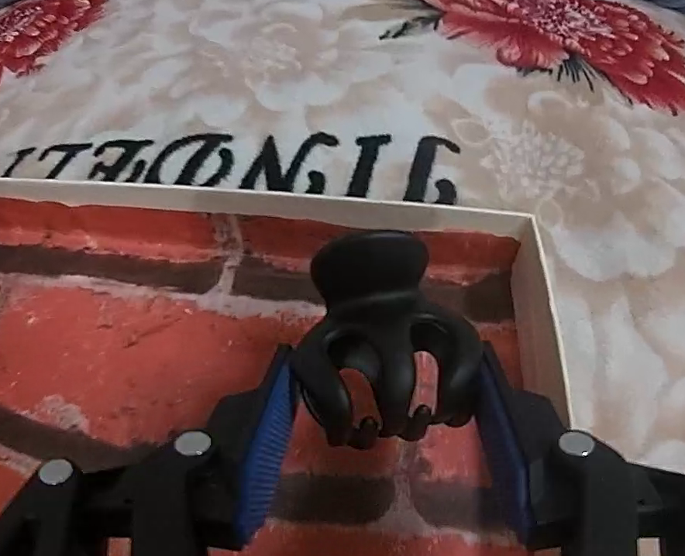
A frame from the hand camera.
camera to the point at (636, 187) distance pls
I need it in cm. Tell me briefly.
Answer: From the lens, the point at (636, 187) is about 20.9 centimeters away.
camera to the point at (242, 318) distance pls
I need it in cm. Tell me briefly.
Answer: From the lens, the point at (242, 318) is about 18.0 centimeters away.
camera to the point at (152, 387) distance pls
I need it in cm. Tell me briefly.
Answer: From the lens, the point at (152, 387) is about 16.3 centimeters away.
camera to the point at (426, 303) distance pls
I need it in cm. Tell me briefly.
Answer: From the lens, the point at (426, 303) is about 11.6 centimeters away.
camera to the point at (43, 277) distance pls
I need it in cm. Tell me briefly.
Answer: From the lens, the point at (43, 277) is about 19.1 centimeters away.
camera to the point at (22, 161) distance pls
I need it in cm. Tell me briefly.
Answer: From the lens, the point at (22, 161) is about 24.6 centimeters away.
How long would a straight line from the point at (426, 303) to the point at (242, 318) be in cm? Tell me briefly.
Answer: Going straight from the point at (426, 303) to the point at (242, 318) covers 8.7 centimeters.
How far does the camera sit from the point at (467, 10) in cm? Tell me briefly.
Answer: The point at (467, 10) sits 35.0 centimeters from the camera.
